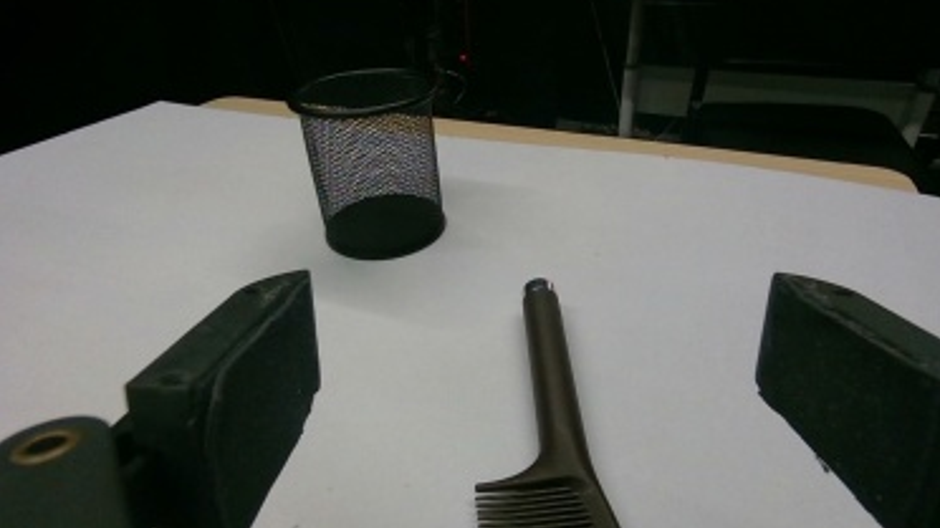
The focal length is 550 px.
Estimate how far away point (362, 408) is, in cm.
24.7
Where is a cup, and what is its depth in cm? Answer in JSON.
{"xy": [387, 213], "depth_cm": 33.5}
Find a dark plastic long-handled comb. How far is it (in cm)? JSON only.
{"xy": [547, 524], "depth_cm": 18.8}
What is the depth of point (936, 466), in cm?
6.1
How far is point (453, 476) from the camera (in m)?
0.215
